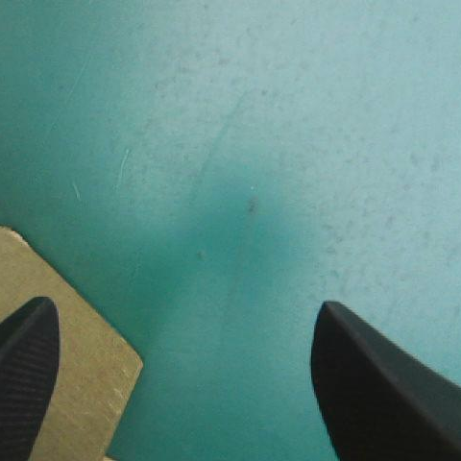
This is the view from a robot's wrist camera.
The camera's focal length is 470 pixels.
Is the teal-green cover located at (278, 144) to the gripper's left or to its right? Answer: That's right.
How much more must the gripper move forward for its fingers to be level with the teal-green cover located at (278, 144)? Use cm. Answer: Around 13.4 centimetres forward.
